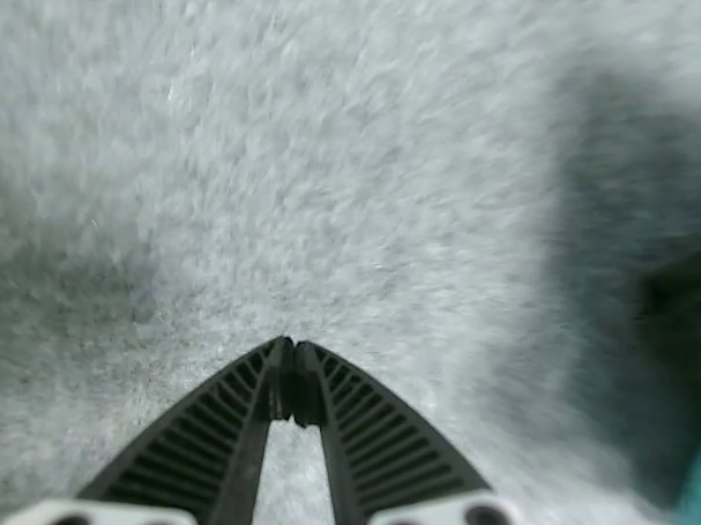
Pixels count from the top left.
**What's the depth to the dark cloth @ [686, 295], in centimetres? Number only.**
20.4

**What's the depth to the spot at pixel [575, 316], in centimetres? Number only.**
22.7

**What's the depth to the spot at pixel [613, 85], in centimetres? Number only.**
24.4

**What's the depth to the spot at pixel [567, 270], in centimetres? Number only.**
23.0

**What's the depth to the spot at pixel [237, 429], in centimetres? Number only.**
9.9

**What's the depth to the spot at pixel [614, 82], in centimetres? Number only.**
24.4

